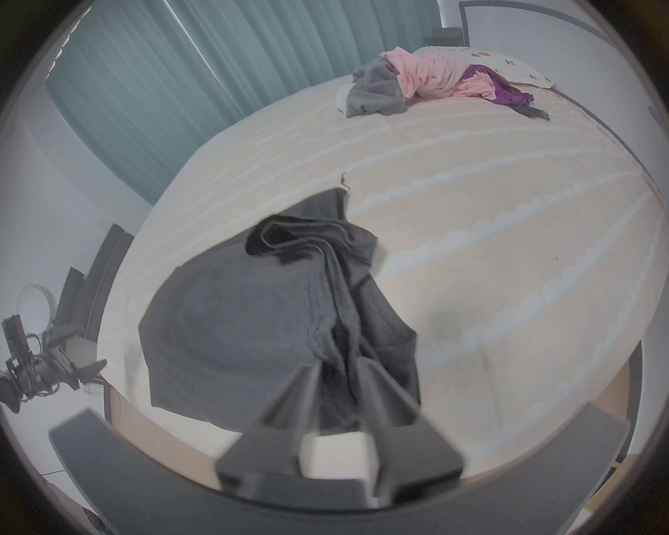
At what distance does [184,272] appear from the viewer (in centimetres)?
24.6

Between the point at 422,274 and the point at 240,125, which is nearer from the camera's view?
the point at 422,274

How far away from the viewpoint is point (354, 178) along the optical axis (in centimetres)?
20.7

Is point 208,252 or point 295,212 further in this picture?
point 208,252

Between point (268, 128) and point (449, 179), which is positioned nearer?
point (449, 179)

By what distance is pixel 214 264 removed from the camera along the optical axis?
0.729 feet

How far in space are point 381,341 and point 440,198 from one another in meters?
0.145

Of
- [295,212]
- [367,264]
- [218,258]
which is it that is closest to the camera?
[367,264]

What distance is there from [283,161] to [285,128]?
21.6 centimetres

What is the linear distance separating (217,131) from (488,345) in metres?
1.954

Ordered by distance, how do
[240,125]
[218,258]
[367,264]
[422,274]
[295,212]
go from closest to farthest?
[422,274] → [367,264] → [295,212] → [218,258] → [240,125]

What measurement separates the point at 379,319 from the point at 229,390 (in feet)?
0.527

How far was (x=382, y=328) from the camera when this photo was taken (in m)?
0.121

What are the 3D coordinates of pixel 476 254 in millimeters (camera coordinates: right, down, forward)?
(116, -11, 123)

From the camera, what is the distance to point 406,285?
0.433 ft

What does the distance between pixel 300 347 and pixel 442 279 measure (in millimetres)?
125

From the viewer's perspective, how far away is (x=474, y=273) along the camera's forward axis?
4.65 inches

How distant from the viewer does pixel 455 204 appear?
0.488 feet

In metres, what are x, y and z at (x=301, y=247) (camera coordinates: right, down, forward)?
(-0.032, -0.020, 0.176)

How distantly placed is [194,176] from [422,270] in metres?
0.797

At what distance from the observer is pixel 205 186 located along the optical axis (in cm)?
39.5

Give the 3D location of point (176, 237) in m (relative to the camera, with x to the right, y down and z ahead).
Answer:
(-0.347, -0.066, 0.313)

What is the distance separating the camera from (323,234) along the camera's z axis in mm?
172
